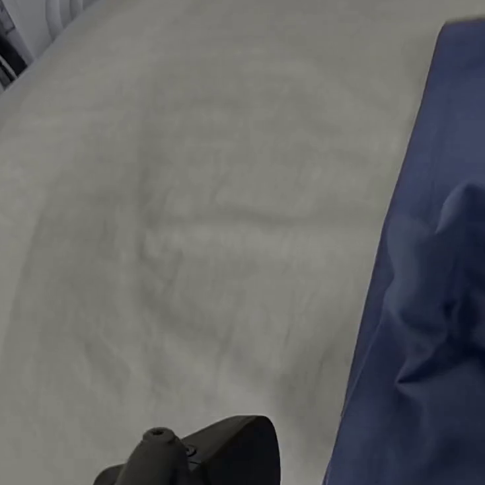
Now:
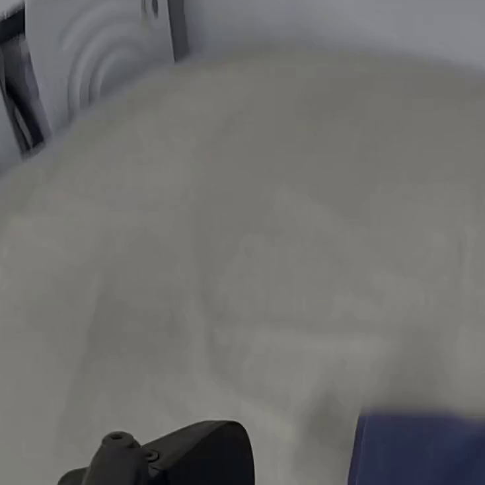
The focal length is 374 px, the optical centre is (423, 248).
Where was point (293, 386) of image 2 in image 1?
[234, 317]
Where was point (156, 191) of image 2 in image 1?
[113, 84]
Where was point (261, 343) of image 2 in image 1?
[198, 253]
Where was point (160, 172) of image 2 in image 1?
[121, 62]
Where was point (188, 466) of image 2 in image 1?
on the gripper
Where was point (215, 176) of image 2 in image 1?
[177, 51]
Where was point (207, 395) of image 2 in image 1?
[128, 335]
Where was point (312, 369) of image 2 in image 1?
[263, 290]
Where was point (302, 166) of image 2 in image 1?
[283, 21]
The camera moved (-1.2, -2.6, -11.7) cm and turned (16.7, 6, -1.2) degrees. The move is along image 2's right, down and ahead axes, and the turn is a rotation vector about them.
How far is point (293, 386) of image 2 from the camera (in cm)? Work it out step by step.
Match in image 1: (234, 317)
Lens distortion: too large to triangulate
Estimated depth ≈ 25.6 cm
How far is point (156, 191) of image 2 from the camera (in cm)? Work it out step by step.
Match in image 1: (113, 84)
Lens distortion: too large to triangulate
Estimated depth ≈ 40.7 cm
